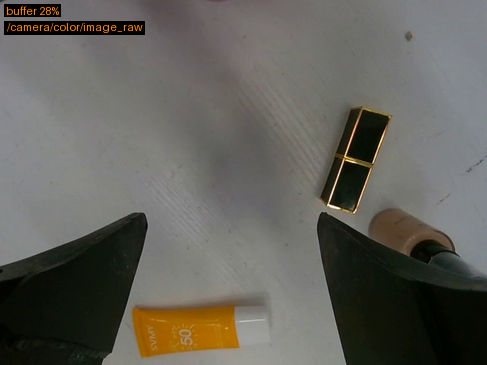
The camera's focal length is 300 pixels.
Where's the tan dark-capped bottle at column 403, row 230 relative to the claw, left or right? right
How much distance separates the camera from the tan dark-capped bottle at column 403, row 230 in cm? about 20.0 centimetres
